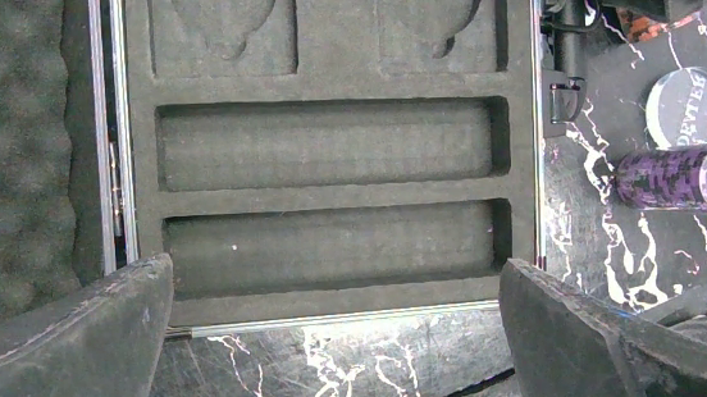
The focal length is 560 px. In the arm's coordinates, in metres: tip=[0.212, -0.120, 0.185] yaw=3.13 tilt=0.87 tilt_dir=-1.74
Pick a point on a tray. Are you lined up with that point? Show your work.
Tray: pixel (334, 56)
Going straight down, the gripper lands at: (285, 231)
Offset right in the picture ≈ 0.020 m
Offset up in the picture ≈ 0.085 m
Picture right, in the arm's axes = (cos(yaw), sin(yaw)) = (cos(3.13), sin(3.13)) = (-1.000, 0.012)
Picture up, in the arm's axes = (-sin(yaw), cos(yaw)) = (-0.012, -1.000)
Move = offset right × picture right + offset up × picture up = 0.020 × (-1.000, 0.012) + 0.085 × (-0.012, -1.000) = (-0.021, -0.085) m
Target = tip + move = (0.212, -0.120) + (-0.021, -0.085) = (0.191, -0.205) m
Distance to move = √((-0.021)² + (-0.085)²) = 0.088 m
Lined up (within 0.02 m)? 0.088 ≥ 0.02, so no
